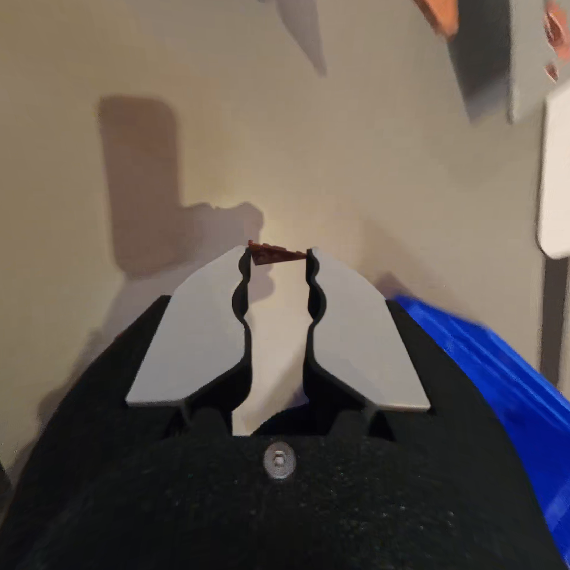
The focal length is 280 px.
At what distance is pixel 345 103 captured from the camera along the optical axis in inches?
8.81

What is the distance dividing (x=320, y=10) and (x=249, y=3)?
0.181 feet

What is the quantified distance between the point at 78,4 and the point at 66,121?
71 mm

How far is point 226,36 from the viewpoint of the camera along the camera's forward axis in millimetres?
188

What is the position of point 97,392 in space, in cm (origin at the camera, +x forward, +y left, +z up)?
(6.5, 4.3, -2.4)

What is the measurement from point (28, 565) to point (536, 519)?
79mm

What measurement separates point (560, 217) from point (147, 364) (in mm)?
443

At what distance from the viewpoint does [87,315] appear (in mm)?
210

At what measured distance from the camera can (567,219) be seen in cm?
32.4

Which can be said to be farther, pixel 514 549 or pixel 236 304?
pixel 236 304

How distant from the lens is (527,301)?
345 millimetres

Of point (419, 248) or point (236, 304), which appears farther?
point (419, 248)

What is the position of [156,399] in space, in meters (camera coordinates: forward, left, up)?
(0.064, 0.029, -0.026)

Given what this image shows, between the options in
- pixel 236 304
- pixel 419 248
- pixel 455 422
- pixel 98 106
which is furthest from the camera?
pixel 419 248

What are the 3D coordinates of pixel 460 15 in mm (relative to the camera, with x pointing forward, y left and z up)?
(231, -154, 238)

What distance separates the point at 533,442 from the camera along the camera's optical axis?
35.3 cm

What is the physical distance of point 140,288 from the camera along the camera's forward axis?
8.50 inches

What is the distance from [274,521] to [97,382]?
50mm

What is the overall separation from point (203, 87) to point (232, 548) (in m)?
0.24

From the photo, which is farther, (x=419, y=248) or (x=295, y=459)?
(x=419, y=248)

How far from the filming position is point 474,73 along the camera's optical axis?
0.817 feet

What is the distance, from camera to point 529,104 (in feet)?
0.75

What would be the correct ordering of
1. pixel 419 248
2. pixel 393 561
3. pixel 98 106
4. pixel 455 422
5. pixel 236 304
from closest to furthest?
pixel 393 561 < pixel 455 422 < pixel 236 304 < pixel 98 106 < pixel 419 248
